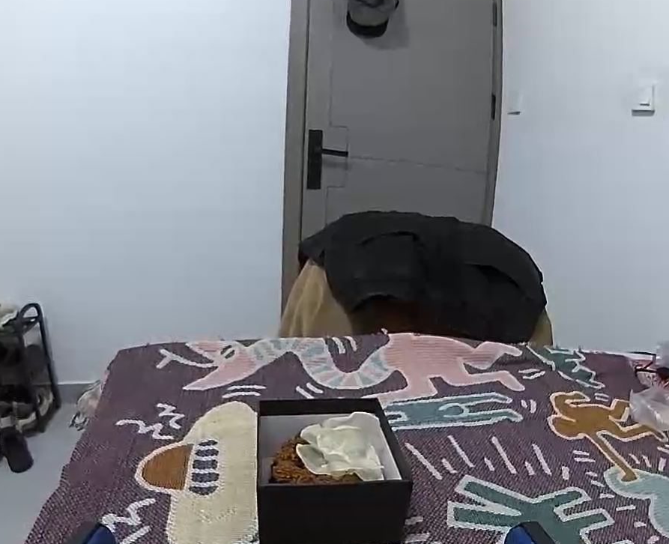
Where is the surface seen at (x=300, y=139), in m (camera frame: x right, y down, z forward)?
(-0.121, -0.515, 1.731)

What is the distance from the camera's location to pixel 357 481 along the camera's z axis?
0.269 metres

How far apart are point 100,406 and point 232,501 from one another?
20.8cm

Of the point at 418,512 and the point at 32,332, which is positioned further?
the point at 32,332

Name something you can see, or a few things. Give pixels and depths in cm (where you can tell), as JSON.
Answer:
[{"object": "black jacket", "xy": [424, 276], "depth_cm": 85.6}, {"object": "open black jewelry box", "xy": [333, 473]}]

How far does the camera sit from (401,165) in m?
1.835

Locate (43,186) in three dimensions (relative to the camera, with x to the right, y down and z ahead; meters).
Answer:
(-1.119, -0.409, 1.554)

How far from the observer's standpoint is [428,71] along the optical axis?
1.758m

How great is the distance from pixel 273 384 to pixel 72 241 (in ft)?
4.908

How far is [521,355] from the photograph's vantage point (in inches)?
24.96

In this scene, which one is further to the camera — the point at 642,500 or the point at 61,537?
the point at 642,500

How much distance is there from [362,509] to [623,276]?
122.1cm

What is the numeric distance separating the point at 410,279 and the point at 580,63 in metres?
1.136

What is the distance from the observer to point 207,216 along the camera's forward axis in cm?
173.6

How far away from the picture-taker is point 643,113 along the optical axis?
1.052 m

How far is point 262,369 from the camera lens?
554mm

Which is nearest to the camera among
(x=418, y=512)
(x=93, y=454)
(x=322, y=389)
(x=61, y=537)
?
(x=61, y=537)

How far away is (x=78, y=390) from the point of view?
1757 mm
